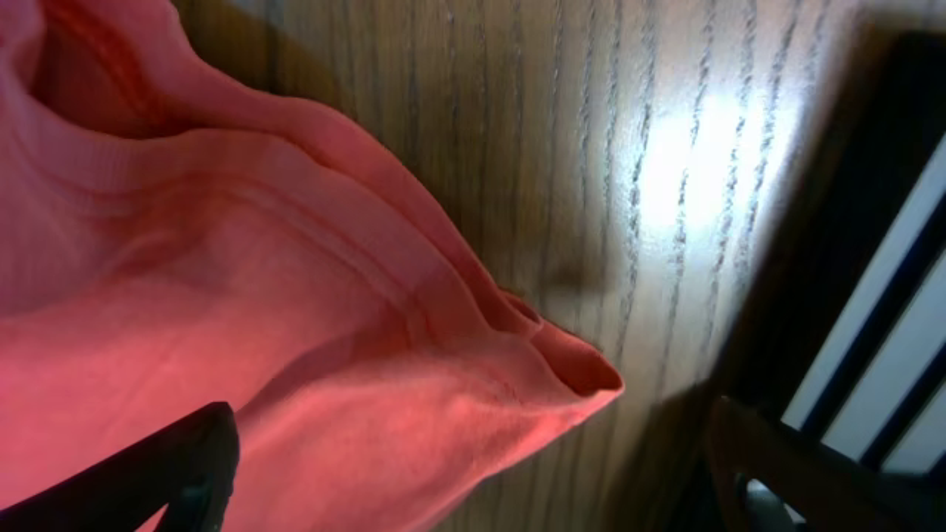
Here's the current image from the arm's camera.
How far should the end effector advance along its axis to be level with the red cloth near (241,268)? 3.3 cm.
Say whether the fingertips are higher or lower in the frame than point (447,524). Higher.
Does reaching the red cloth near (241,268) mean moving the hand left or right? Left.
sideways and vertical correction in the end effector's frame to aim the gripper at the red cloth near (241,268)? Left 5.5 cm; up 2.2 cm.
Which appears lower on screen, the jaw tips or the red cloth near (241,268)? The jaw tips.
